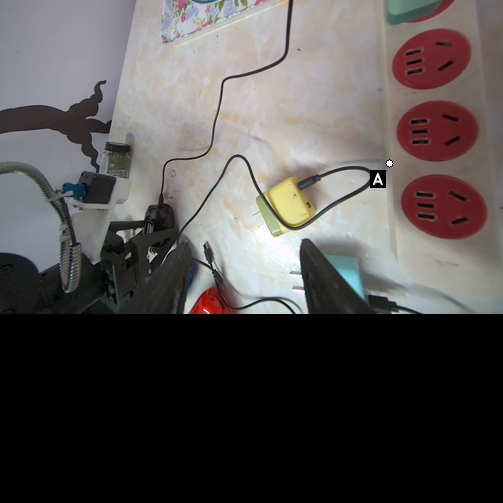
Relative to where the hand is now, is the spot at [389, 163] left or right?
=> Right
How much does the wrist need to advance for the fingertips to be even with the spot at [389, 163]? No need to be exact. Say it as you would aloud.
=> Two inches
